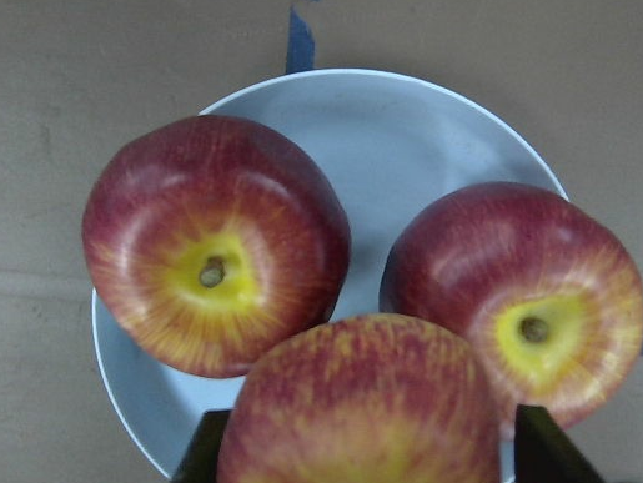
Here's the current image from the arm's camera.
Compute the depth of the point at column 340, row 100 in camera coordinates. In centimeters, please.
Approx. 20 centimeters.
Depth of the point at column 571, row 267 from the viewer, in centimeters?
Approx. 15 centimeters.
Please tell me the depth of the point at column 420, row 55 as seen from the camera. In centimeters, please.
Approx. 21 centimeters.
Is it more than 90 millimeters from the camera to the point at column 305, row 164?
Yes.
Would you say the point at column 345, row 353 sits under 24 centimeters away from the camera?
Yes.
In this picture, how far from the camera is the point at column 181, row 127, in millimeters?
Approx. 163 millimeters.
